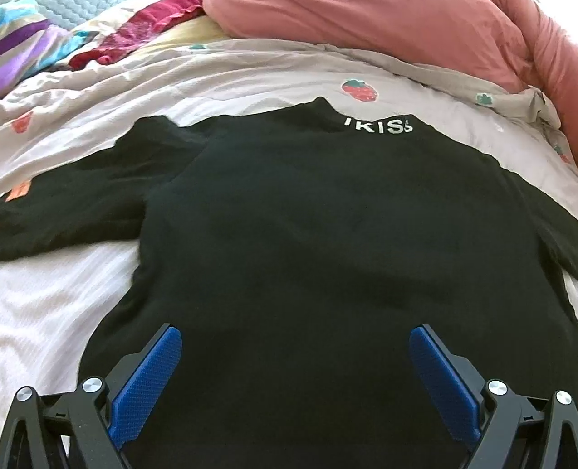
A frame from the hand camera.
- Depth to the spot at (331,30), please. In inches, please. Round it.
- That's 17 in.
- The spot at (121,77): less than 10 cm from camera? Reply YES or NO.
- NO
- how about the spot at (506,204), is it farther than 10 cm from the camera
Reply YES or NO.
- YES
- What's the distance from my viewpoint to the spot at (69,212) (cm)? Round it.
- It's about 21 cm away.
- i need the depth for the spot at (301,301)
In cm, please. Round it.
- Around 17 cm.
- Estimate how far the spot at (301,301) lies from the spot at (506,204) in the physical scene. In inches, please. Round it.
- About 10 in.
